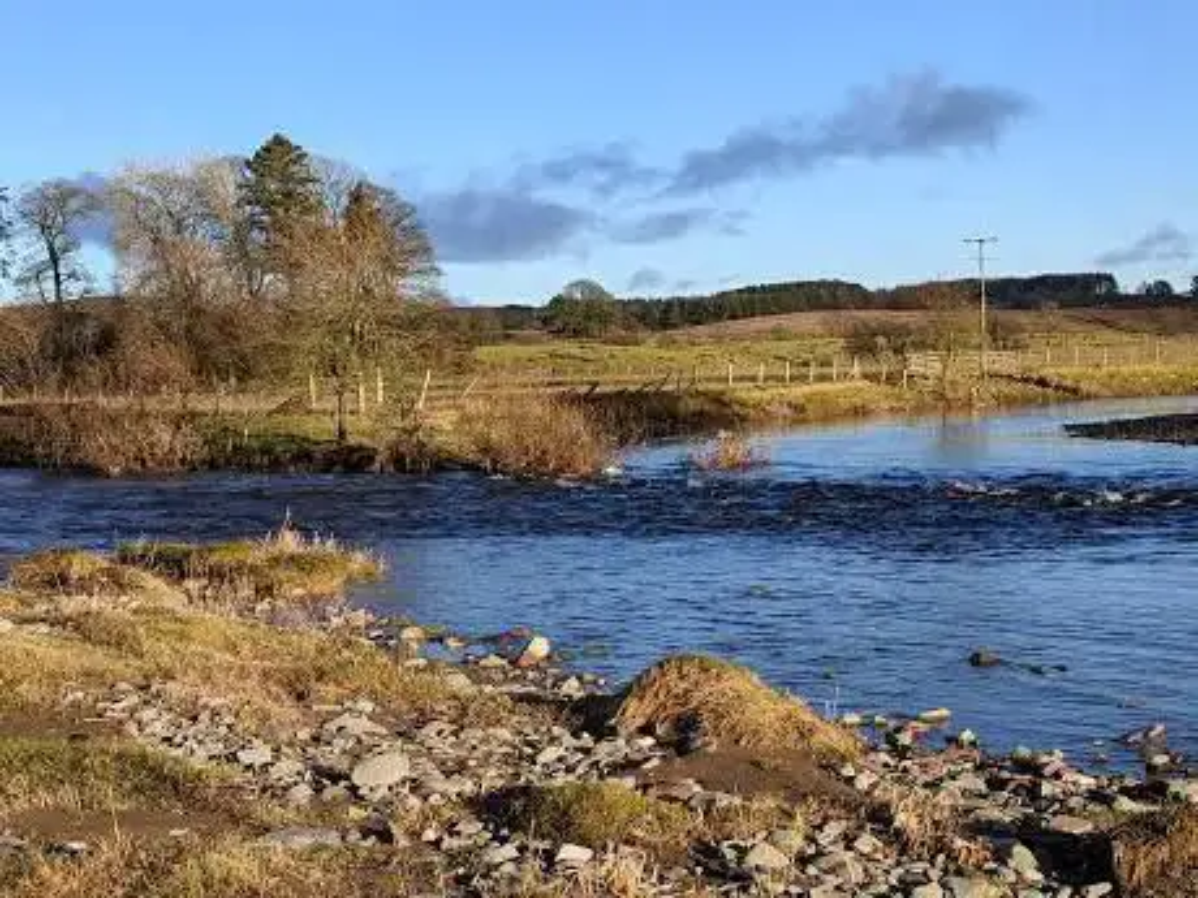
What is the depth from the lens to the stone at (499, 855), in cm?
973.8
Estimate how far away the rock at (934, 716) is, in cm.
1604.7
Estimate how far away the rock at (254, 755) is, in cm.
1243.0
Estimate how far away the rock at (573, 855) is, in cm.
968.0
